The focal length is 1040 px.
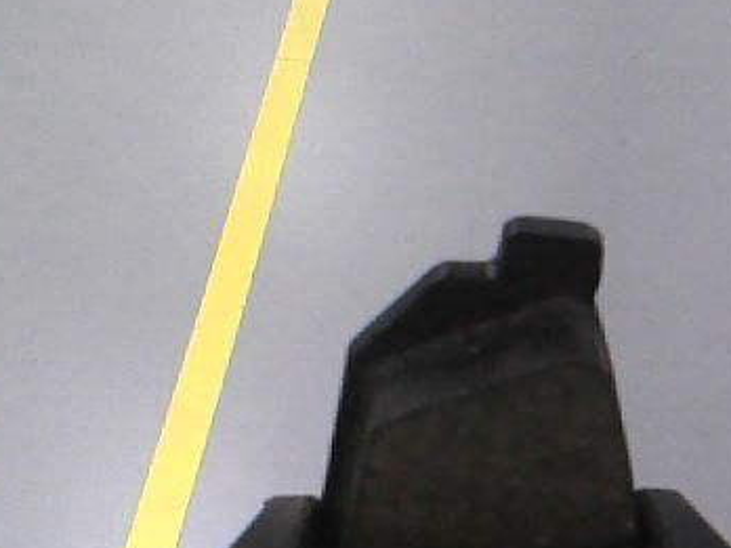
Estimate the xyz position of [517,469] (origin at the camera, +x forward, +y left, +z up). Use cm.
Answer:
(11.0, -1.6, -2.1)

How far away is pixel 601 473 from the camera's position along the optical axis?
109mm

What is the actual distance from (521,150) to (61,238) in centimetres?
63.3

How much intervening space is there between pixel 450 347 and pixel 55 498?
1190mm

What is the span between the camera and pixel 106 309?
1.367 meters

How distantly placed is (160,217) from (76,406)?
0.938 feet

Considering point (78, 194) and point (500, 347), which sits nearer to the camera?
point (500, 347)

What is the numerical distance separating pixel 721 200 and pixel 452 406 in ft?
4.370

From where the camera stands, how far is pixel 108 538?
3.861 ft

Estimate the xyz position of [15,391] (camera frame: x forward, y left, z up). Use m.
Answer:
(1.317, 0.421, -0.144)

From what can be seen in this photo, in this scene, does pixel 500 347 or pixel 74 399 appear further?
pixel 74 399

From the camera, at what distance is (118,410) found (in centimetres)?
127.4

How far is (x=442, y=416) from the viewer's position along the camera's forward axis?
0.370 feet

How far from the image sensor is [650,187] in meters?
1.386

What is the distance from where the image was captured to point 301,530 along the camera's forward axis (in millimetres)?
104

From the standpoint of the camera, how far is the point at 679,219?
4.417 feet

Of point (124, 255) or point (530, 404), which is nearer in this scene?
point (530, 404)

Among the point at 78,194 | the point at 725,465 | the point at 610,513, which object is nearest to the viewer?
the point at 610,513

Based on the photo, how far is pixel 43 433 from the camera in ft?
4.212

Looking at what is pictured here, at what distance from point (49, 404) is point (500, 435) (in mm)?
1262

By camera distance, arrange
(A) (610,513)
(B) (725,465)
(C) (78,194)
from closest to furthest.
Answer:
(A) (610,513), (B) (725,465), (C) (78,194)

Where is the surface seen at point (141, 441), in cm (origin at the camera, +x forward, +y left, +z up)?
(123.8, 25.8, -19.6)

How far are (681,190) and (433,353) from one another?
1326 mm
